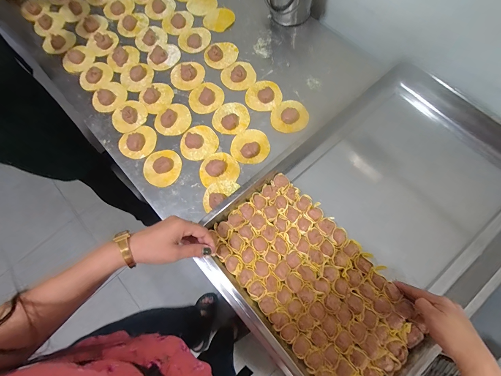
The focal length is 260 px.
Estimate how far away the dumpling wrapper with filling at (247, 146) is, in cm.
55.7
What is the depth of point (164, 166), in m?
0.548
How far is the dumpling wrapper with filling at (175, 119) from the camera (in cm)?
58.6
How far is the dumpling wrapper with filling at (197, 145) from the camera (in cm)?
56.7
